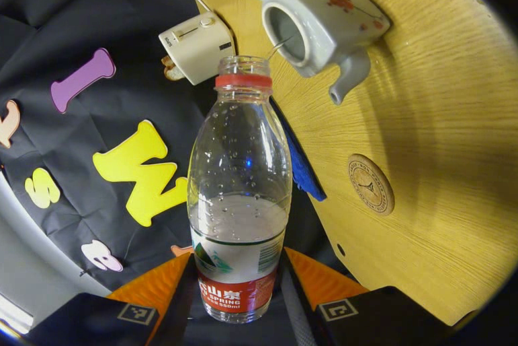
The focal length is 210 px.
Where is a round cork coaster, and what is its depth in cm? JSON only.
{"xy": [370, 182], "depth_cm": 29.3}
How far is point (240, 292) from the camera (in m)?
0.106
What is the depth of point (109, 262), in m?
0.748
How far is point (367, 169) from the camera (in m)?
0.285
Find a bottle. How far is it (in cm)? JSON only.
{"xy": [238, 177], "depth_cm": 9.5}
